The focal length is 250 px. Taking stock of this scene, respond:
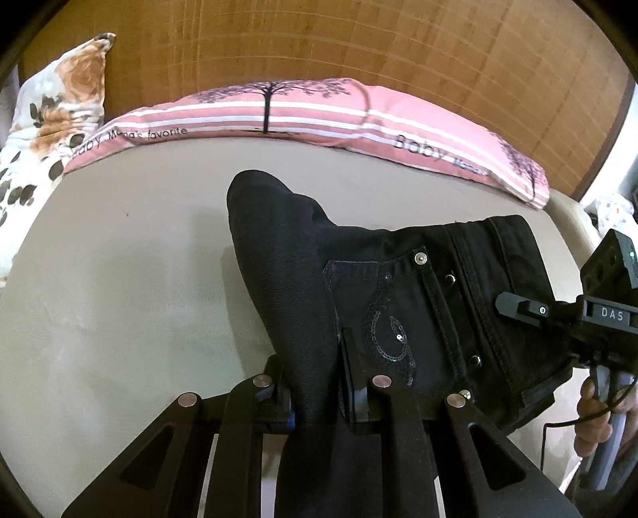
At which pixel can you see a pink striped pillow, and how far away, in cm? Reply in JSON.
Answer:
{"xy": [302, 116], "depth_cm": 28.9}

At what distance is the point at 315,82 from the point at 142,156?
0.942 feet

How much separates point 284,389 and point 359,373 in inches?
1.08

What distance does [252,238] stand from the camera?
0.116 meters

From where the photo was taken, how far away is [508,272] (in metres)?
0.145

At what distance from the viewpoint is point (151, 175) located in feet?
0.831

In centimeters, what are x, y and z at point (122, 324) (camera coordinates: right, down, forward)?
(-17.2, 4.8, 15.8)

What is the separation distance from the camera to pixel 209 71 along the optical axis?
1.101 feet

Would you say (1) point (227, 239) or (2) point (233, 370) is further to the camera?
(1) point (227, 239)

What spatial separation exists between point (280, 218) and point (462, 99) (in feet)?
1.834

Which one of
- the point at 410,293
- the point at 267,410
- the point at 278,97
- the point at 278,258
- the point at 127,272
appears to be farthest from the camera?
the point at 278,97

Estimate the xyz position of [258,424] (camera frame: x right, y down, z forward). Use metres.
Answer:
(-0.019, 0.046, 0.061)

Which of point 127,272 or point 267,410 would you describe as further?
point 127,272

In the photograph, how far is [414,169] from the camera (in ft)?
1.175

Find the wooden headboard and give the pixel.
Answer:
[359,43]

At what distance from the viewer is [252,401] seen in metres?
0.067

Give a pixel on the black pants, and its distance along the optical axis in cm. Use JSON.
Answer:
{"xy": [398, 287], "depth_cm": 15.8}

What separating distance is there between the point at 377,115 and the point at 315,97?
9.1cm

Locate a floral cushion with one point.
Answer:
[43,132]

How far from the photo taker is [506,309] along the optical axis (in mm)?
134

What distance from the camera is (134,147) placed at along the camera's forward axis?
0.919 ft
